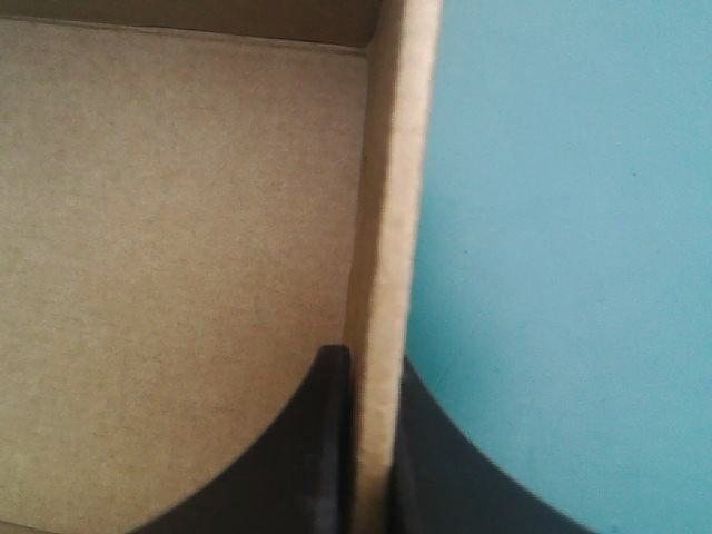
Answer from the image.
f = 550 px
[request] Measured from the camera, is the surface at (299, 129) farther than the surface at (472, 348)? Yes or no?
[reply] no
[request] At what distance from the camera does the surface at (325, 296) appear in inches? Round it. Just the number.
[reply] 7
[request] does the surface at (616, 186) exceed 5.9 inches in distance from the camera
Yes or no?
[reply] yes
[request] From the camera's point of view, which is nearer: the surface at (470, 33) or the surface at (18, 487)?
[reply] surface at (18, 487)
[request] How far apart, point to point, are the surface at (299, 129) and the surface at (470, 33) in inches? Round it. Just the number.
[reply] 7
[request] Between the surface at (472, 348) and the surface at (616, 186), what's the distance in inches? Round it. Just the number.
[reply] 4
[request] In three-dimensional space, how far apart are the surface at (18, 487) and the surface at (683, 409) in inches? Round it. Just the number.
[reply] 11
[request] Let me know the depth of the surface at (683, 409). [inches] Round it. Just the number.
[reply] 10
